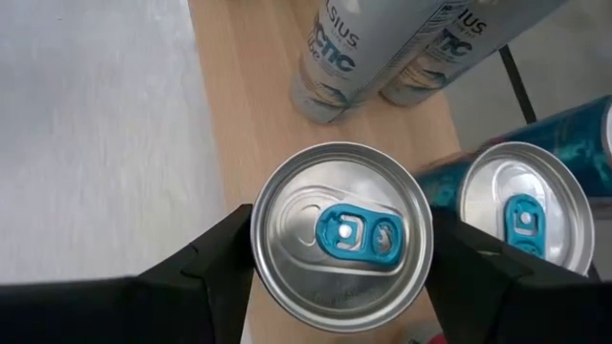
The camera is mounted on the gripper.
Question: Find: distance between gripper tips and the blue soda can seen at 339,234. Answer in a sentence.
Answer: From the fingertips, the distance to the blue soda can seen at 339,234 comes to 2.3 centimeters.

